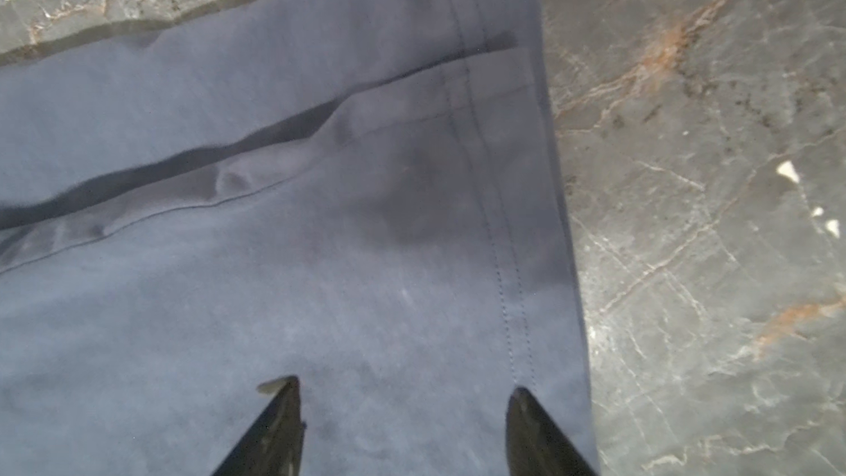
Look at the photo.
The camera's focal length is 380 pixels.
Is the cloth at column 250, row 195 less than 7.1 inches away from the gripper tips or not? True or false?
true

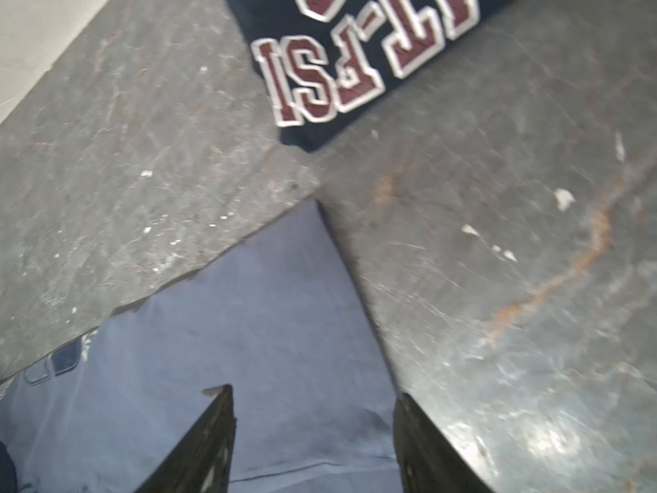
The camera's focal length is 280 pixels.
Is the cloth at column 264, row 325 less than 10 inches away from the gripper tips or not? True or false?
true

